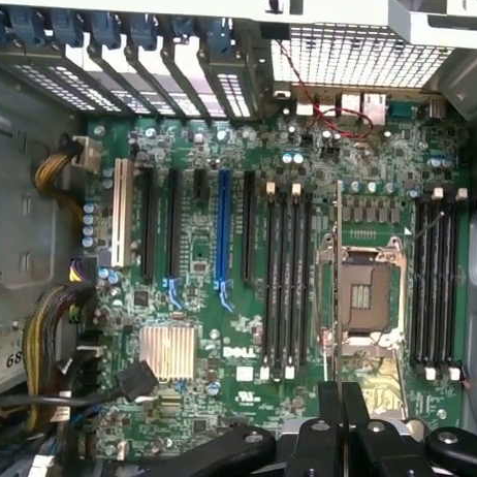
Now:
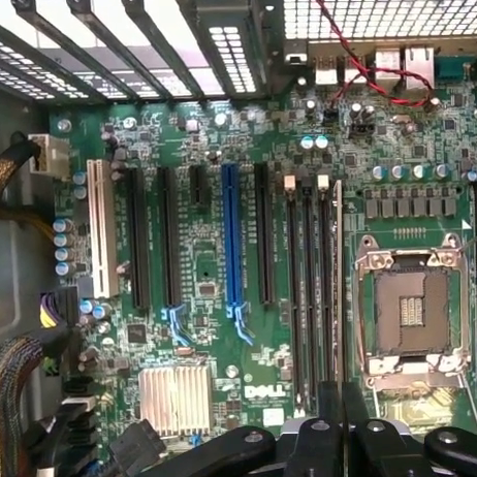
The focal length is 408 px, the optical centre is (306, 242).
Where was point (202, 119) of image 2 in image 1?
[207, 134]
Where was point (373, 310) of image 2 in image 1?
[330, 293]
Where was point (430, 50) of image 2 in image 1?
[383, 96]
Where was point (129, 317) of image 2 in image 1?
[136, 284]
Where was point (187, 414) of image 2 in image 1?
[176, 365]
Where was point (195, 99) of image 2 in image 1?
[202, 118]
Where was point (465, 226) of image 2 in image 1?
[406, 232]
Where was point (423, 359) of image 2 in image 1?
[367, 335]
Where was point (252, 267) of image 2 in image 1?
[237, 252]
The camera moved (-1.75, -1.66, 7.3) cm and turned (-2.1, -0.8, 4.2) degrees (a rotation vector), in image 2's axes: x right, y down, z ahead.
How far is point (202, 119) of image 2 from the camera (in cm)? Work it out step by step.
Match in image 1: (207, 134)
Lens distortion: small
With the camera's turn undone = (207, 134) rotated by (2.1, 0.8, -4.2) degrees = (204, 126)
Shift in y = 126 − 119 = 7 px, too small to triangulate
Depth by eye ≈ 26.4 cm
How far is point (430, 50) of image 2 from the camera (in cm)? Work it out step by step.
Match in image 1: (383, 96)
Lens distortion: small
With the camera's turn undone = (383, 96) rotated by (2.1, 0.8, -4.2) degrees = (378, 73)
Shift in x = 378 − 430 = -52 px
Pixels from centre = 378 − 306 = 72 px
Depth = (focal length × move right − pixels from centre × move ahead) ÷ shift = (408 × (-1.75) − 72 × 7.3) ÷ (-52) = (-714 − 525.6) ÷ (-52) = -1239.6 ÷ (-52) = 23.8 cm
